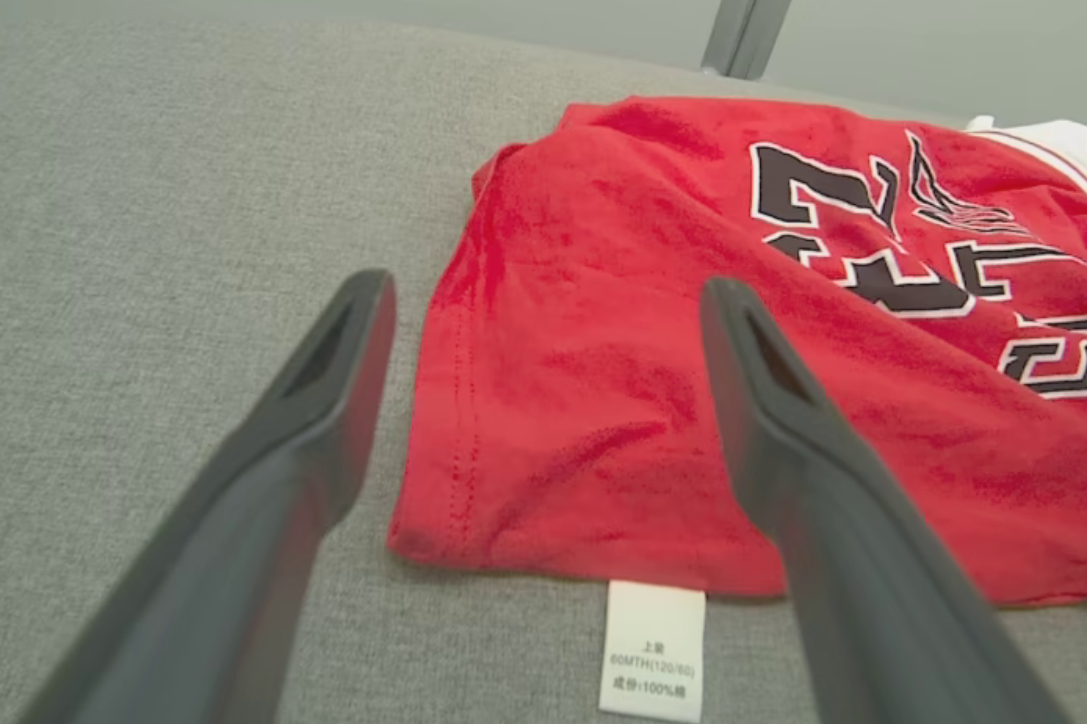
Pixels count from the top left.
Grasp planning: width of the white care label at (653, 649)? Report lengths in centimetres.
2.5 cm.
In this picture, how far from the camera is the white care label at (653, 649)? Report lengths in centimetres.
19.3 cm.
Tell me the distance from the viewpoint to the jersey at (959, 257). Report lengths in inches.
12.2 in.
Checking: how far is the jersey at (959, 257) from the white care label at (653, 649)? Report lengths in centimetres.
21.0 cm.
